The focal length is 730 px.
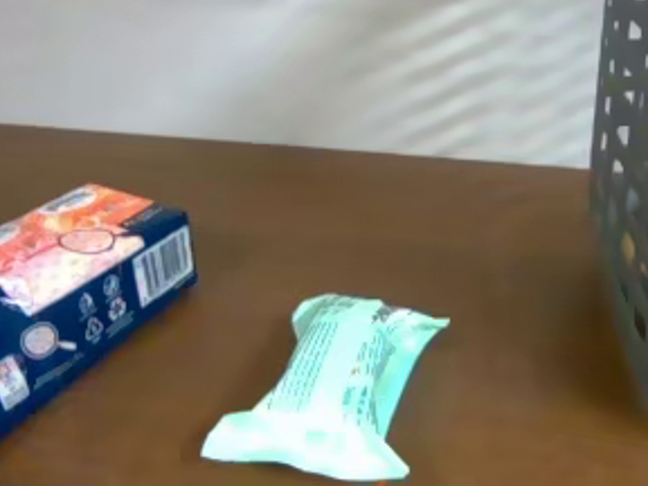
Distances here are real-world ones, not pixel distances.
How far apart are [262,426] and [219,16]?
37.7 centimetres

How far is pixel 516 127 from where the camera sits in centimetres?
58.3

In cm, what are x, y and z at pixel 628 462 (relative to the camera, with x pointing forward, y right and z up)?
(31.8, 13.9, -10.0)

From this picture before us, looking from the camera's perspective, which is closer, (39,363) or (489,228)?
(39,363)

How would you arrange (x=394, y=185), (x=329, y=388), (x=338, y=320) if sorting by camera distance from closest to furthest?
(x=329, y=388), (x=338, y=320), (x=394, y=185)

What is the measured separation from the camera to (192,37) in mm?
594

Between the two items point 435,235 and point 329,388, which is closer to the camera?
point 329,388

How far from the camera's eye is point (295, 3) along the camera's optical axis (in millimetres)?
566

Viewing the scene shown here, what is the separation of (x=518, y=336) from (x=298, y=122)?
0.966ft

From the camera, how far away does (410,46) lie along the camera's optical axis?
0.566m

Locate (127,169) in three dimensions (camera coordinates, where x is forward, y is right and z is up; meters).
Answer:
(0.584, -0.150, 0.056)

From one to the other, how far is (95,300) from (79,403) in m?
0.050

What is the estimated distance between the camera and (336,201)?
541mm

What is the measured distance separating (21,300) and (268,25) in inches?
12.63

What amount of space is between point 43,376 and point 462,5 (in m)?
0.387

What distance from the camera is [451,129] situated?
0.594 metres

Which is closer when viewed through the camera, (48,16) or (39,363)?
(39,363)

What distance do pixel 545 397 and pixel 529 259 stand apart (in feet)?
0.442

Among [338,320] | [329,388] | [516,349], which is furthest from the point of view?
[516,349]

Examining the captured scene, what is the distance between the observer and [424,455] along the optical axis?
1.066 ft

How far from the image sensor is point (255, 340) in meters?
0.399

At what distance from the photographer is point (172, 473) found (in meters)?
0.319

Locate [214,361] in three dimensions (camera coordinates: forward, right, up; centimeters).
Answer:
(38.4, -5.5, -6.1)
